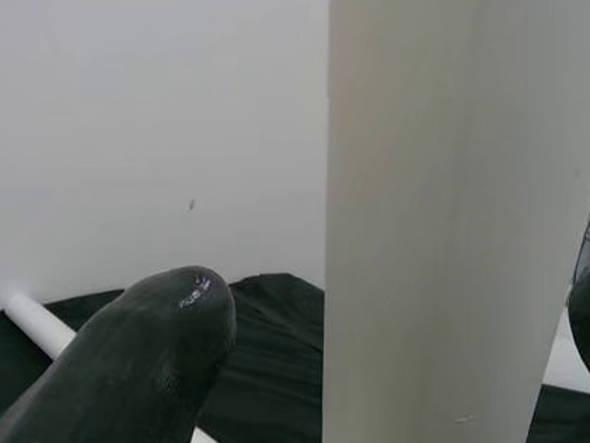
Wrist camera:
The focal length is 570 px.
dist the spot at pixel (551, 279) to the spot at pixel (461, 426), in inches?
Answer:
1.1 inches.
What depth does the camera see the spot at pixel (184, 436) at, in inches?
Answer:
3.0 inches.
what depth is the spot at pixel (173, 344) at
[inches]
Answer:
2.9 inches.
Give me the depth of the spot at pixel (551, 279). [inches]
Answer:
3.4 inches.
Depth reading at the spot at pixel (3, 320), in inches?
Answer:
22.8 inches.
